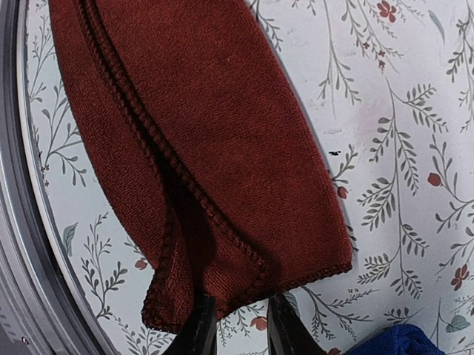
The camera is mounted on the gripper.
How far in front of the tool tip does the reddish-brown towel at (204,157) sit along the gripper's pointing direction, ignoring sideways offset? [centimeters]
About 4.9 centimeters, forward only.
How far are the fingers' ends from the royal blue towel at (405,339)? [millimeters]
Approximately 119 millimeters.
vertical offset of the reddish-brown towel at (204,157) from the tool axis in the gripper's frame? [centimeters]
Move 4.5 centimeters up.
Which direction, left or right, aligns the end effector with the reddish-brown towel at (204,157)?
Left, that's it.
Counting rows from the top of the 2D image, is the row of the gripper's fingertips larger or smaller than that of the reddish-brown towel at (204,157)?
The row number is larger for the gripper's fingertips.
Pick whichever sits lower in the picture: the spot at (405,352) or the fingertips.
The spot at (405,352) is lower in the picture.
